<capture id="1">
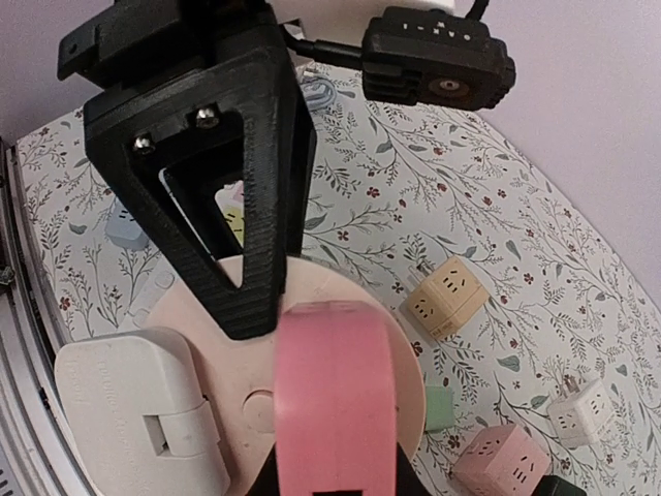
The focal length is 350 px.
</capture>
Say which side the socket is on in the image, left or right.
right

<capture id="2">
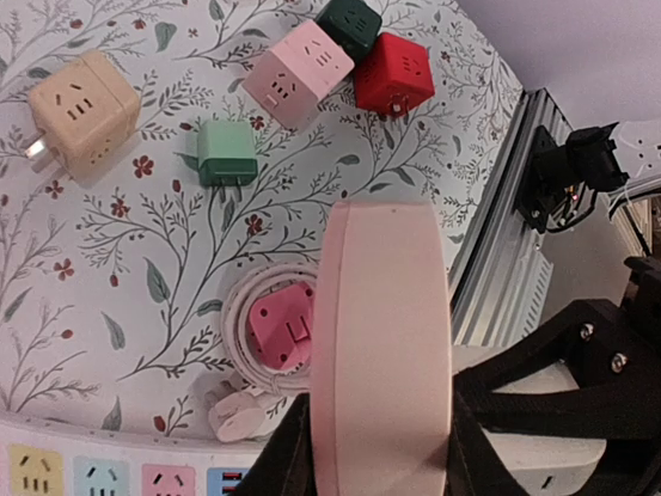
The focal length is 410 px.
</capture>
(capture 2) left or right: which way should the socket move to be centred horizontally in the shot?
right

